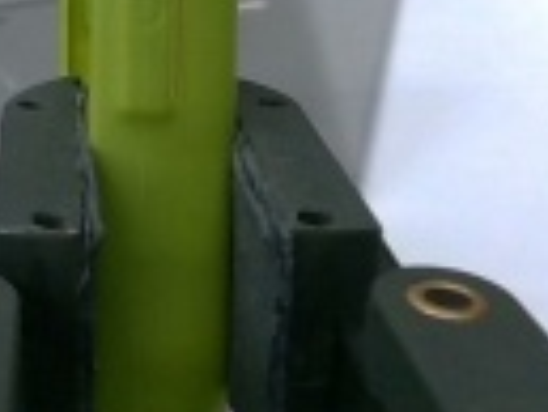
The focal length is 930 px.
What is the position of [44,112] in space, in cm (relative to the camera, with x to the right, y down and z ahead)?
(-2.6, -1.0, 10.2)

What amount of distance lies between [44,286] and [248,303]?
21 mm

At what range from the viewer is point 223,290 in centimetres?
9.5

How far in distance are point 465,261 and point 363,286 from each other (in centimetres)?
17.5

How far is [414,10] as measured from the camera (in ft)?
1.12

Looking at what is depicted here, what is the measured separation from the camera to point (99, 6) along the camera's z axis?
0.09 meters

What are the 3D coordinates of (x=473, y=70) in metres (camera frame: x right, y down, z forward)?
(0.061, -0.044, 0.310)

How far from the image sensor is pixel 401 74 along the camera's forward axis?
0.32m

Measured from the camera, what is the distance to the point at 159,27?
8.8 cm

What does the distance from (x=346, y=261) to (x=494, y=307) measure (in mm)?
12

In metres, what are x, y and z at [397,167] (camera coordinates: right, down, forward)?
(0.034, -0.012, 0.284)

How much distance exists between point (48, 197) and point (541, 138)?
0.723 feet

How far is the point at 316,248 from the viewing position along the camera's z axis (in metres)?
0.08

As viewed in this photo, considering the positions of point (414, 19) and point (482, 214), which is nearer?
point (482, 214)

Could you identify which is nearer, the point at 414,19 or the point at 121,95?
the point at 121,95

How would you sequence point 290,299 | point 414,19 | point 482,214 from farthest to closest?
point 414,19 > point 482,214 > point 290,299

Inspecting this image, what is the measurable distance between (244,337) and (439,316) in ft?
0.07

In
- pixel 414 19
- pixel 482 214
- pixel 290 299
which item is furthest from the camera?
pixel 414 19

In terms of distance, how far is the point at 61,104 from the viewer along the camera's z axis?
4.20 inches

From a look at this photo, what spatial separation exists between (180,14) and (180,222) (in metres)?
0.02

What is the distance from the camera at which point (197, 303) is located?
9.4 cm

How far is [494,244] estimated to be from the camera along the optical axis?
0.26 metres
